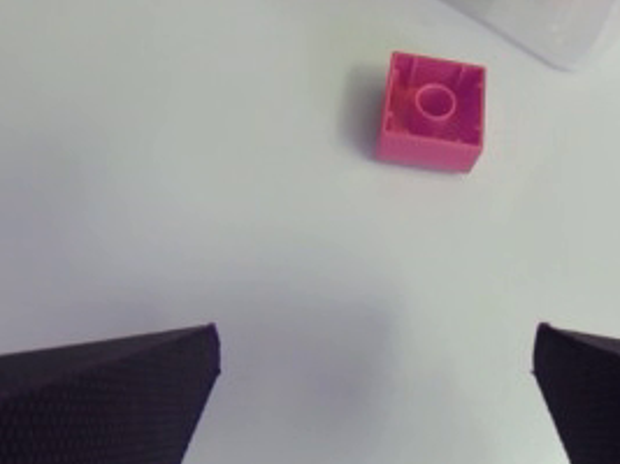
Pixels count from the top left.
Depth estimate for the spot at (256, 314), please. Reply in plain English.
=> The distance from the camera to the spot at (256, 314) is 163 mm.
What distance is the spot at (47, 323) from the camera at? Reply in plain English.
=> The estimated depth of the spot at (47, 323) from the camera is 164 mm.
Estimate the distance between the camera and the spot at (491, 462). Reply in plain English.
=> Relative to the camera, the spot at (491, 462) sits at a depth of 146 mm.
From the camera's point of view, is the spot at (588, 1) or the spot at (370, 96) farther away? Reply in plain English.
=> For the spot at (370, 96) versus the spot at (588, 1), the deeper object is the spot at (370, 96).
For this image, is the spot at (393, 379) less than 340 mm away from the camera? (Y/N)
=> Y.
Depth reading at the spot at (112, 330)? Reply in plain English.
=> The picture puts the spot at (112, 330) at a depth of 163 mm.
